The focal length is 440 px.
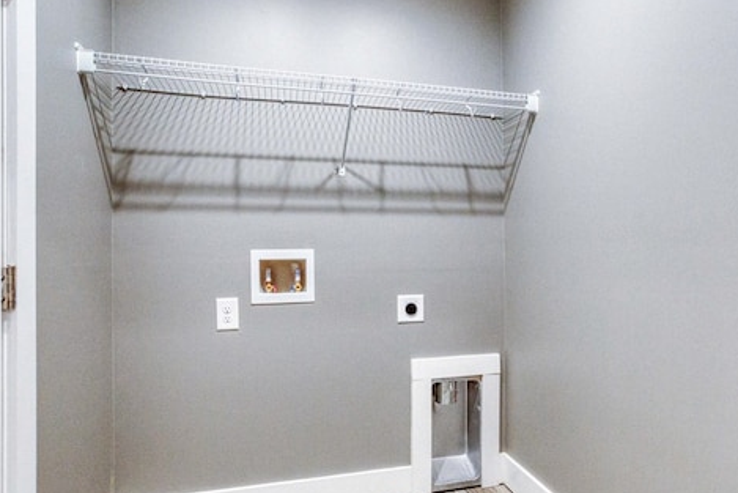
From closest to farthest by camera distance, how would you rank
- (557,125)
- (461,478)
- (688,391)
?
(688,391), (557,125), (461,478)

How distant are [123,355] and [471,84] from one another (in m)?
1.94

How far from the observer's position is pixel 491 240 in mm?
2164

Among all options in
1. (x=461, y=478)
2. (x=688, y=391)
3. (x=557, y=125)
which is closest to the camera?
(x=688, y=391)

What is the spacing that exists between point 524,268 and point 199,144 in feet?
4.94

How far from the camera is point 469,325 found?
2.13 m

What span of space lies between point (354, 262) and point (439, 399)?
2.61 feet

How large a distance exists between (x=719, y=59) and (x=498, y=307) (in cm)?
139

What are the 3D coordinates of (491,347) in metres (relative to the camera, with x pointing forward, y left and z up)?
(2.15, -0.62, -0.51)

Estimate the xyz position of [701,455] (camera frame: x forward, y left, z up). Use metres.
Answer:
(1.09, -0.90, -0.57)

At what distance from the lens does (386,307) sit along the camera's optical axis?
207cm

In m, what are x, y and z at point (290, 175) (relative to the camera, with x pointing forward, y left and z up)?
(2.00, 0.33, 0.31)

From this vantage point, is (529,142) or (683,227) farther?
(529,142)

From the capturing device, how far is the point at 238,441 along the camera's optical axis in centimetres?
194

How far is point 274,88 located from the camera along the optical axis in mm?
1951

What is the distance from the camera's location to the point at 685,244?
3.76 feet

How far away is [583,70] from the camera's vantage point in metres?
1.59

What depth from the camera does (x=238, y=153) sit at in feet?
6.47

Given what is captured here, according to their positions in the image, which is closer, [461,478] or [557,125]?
[557,125]

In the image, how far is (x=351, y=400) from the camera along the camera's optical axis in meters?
2.02

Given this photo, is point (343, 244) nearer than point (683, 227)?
No

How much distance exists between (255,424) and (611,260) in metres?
1.58

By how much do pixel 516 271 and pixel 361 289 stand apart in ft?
2.43
